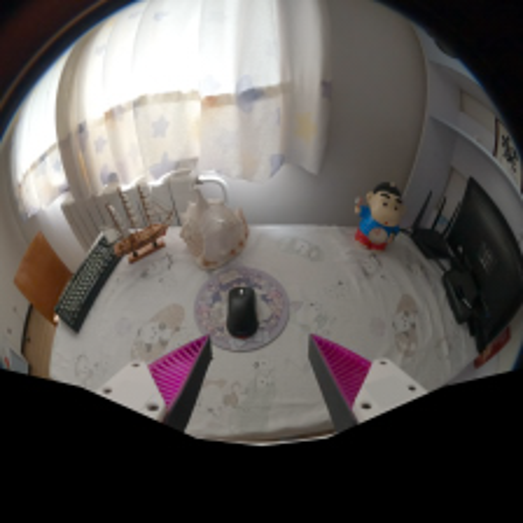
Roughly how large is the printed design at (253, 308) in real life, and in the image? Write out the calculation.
Real size ≈ 22.1 cm
Opposite edges: (194, 308), (288, 308)
Size in the image = 288 - 194 = 94 px
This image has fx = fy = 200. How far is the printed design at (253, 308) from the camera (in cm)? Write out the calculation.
Depth = focal length × real size / size in the image = 200 × 22.1 / 94 = 47.0 cm
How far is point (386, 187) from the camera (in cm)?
47.6
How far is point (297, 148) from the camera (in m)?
0.661
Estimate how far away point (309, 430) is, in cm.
28.8
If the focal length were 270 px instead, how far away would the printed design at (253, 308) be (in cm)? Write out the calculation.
Depth = focal length × real size / size in the image = 270 × 22.1 / 94 = 63.5 cm
